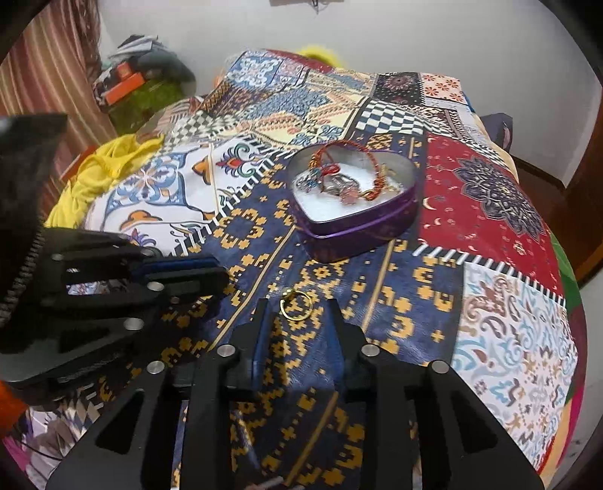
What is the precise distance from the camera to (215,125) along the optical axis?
0.301m

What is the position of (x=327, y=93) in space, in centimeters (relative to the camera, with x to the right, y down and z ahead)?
(5.2, -24.5, 30.4)

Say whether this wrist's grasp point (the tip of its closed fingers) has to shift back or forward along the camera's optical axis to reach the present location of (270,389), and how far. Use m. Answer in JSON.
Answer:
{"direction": "back", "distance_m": 0.029}

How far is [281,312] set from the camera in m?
0.132

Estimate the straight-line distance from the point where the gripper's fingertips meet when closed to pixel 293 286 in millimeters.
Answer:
19

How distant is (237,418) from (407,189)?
6.33 inches

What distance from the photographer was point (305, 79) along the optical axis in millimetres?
471

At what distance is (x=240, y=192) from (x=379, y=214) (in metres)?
0.133

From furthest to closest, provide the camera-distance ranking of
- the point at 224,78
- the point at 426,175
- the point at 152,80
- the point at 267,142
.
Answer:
the point at 152,80 → the point at 224,78 → the point at 267,142 → the point at 426,175

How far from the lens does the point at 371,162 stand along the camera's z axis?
16.5 centimetres

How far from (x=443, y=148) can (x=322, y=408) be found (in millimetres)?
267

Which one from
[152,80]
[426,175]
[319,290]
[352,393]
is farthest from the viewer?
[152,80]

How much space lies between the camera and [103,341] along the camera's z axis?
0.061 metres

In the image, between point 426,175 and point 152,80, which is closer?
point 426,175

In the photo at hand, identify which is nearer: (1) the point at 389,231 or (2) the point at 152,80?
(1) the point at 389,231

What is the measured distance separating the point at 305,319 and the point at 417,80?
70.5 centimetres

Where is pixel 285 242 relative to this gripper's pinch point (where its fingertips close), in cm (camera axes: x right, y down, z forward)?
(-0.7, -4.1, 3.7)

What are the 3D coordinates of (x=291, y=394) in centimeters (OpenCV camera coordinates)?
(-0.2, 7.1, 9.9)

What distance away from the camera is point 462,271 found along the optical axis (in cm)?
11.7

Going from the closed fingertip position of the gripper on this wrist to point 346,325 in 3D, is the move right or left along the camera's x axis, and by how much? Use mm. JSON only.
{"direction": "right", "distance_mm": 22}

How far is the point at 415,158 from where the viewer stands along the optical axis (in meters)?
0.199

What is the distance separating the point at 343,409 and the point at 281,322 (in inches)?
2.37

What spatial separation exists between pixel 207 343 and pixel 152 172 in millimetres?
185

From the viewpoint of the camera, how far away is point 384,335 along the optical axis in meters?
0.111

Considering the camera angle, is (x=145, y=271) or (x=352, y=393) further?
(x=145, y=271)

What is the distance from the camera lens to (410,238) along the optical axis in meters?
0.147

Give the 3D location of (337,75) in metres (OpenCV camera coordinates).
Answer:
(0.131, -0.523, 0.552)
